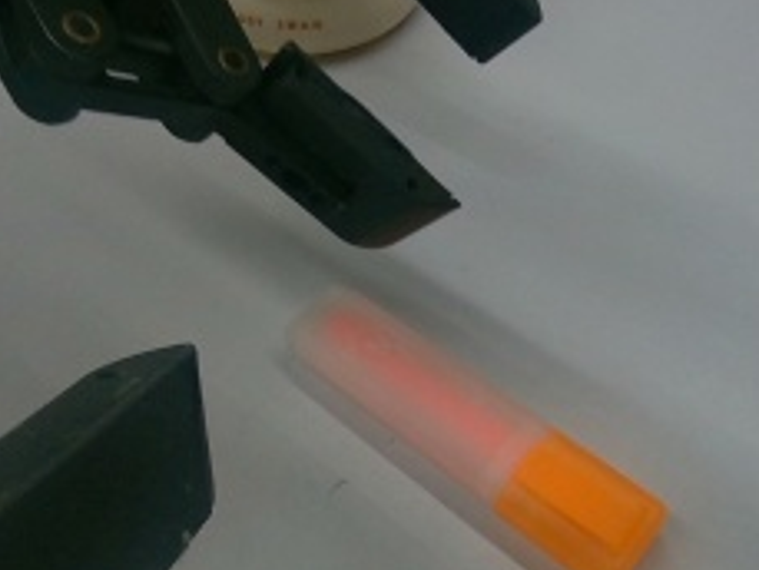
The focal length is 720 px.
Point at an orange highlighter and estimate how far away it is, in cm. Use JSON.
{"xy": [561, 498], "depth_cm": 16.8}
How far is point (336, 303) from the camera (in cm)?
22.0
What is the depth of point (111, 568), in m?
0.07
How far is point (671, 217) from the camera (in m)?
0.25
